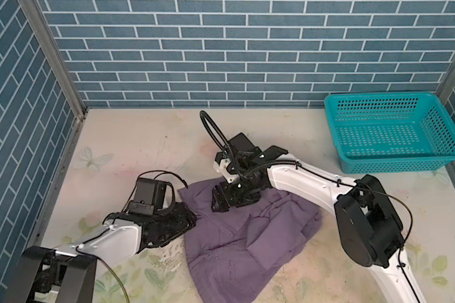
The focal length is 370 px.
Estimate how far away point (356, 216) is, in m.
0.59
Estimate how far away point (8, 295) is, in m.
0.45
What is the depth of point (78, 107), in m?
1.23
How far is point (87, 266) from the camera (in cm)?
46.4
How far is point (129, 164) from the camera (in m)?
1.09
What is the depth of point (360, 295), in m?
0.86
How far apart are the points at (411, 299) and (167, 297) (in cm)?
51.6
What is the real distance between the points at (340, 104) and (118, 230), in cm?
77.7
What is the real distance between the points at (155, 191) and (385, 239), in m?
0.44
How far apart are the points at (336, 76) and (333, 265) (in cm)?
57.7
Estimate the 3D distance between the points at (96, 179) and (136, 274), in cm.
32.8
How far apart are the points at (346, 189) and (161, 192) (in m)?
0.37
